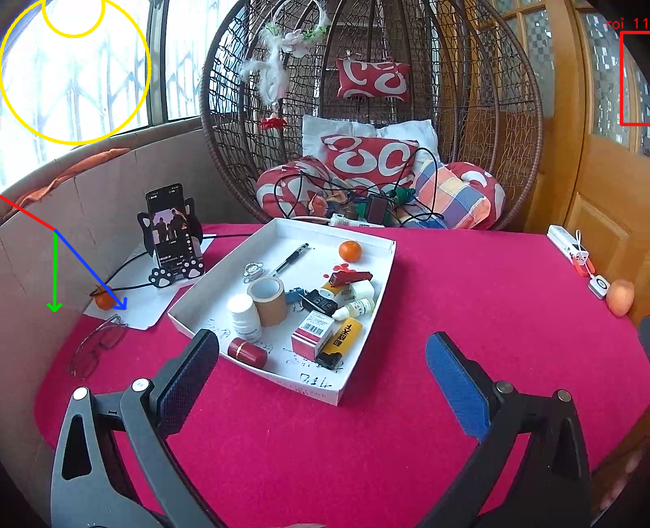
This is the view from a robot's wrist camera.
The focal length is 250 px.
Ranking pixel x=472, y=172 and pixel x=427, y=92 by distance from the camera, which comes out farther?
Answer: pixel x=427, y=92
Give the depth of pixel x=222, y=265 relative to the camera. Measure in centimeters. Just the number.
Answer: 38.8
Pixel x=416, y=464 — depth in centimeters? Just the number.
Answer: 17.4
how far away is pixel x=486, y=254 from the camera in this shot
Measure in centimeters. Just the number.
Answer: 45.8
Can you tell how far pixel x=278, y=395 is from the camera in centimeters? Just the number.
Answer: 24.8
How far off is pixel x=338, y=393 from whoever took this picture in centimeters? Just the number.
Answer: 21.5
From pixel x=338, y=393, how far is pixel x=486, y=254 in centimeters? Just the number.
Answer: 44.4
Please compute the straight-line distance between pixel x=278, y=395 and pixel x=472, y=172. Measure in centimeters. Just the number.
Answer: 69.1
